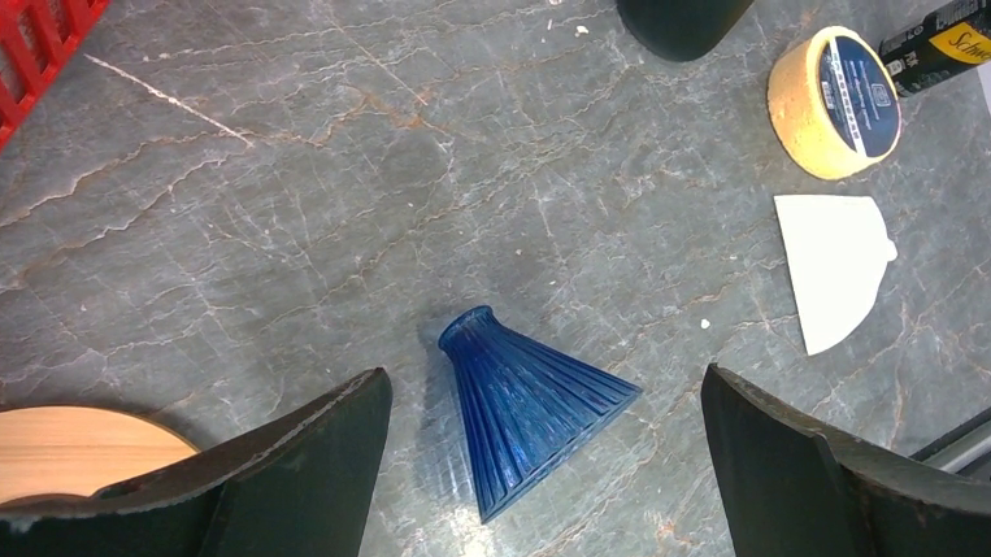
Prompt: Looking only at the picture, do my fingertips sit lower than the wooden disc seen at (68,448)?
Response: no

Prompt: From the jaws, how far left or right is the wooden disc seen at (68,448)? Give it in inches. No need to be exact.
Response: left 7

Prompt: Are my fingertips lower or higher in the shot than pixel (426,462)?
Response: higher

